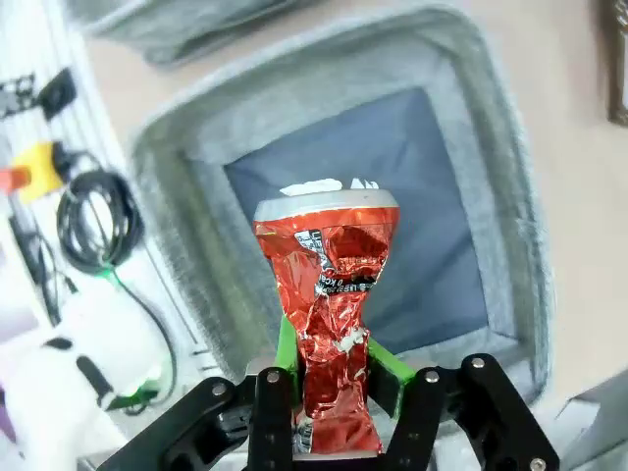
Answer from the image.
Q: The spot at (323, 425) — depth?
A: 10.8 cm
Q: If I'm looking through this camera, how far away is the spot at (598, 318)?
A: 27.2 cm
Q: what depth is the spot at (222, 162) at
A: 26.1 cm
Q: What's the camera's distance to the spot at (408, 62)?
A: 21.8 cm
